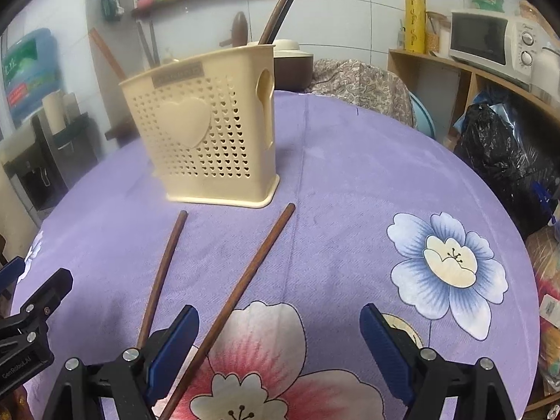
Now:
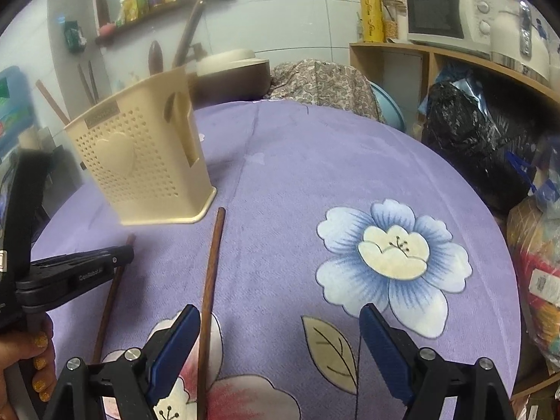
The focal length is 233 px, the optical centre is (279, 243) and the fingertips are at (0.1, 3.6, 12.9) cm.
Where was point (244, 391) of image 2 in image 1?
[329, 386]
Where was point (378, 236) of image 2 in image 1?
[438, 246]
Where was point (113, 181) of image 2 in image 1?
[171, 151]
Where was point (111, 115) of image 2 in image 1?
[190, 77]
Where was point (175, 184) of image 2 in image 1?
[249, 164]
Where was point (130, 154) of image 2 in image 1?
[204, 124]
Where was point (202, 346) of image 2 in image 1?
[283, 340]
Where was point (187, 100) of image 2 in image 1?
[271, 80]
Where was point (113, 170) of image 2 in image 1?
[174, 139]
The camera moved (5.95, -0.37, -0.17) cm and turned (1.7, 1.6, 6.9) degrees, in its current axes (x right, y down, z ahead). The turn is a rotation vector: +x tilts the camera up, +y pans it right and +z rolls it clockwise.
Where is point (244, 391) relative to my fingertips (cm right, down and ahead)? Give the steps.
Match in image 1: (329, 386)
Lens distortion: too large to triangulate
Depth by eye ≈ 12.1 cm
Right of the camera ≈ -2.2 cm
Down from the camera ≈ 9.1 cm
From the fingertips = (right, down, depth) − fingertips = (-2.2, 9.1, 12.1) − (0.1, 3.6, 12.9) = (-2.3, 5.5, -0.8) cm
Would closing now pinch that exact spot? no
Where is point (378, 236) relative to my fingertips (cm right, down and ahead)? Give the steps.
Match in image 1: (438, 246)
Lens distortion: too large to triangulate
Depth by eye ≈ 18.9 cm
Right of the camera ≈ 8.7 cm
Down from the camera ≈ -0.6 cm
From the fingertips = (right, down, depth) − fingertips = (8.7, -0.6, 18.9) − (0.1, 3.6, 12.9) = (8.6, -4.2, 6.0) cm
Would closing now pinch that exact spot? no
